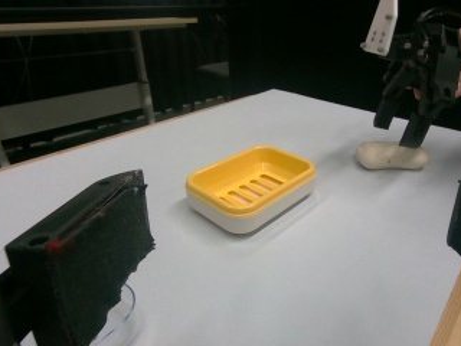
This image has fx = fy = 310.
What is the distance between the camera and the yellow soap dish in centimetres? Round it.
36 cm
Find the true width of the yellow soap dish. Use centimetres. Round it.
14 cm
